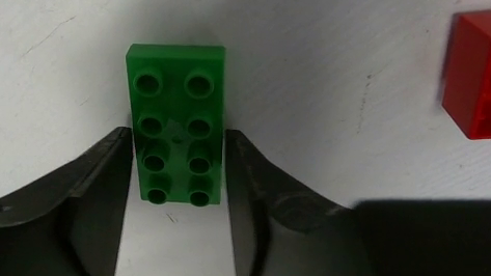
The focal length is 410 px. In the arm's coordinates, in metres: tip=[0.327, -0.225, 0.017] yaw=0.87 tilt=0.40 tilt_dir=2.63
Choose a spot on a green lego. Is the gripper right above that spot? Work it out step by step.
Green lego: at (175, 123)
Spot straight below the gripper: (176, 138)
Offset right in the image ≈ 0.001 m
Offset up in the image ≈ 0.011 m
Image right, in the arm's axes = (cos(yaw), sin(yaw)) = (cos(0.87), sin(0.87)) = (0.645, 0.764)
Image up, in the arm's axes = (-sin(yaw), cos(yaw)) = (-0.764, 0.645)
Move = offset right * image right + offset up * image up = 0.001 * (0.645, 0.764) + 0.011 * (-0.764, 0.645) = (-0.008, 0.008) m
Target = tip + move = (0.327, -0.225) + (-0.008, 0.008) = (0.319, -0.217) m
Distance to move = sqrt((-0.008)^2 + 0.008^2) = 0.011 m
Lined up (within 0.02 m)? 0.011 < 0.02, so yes
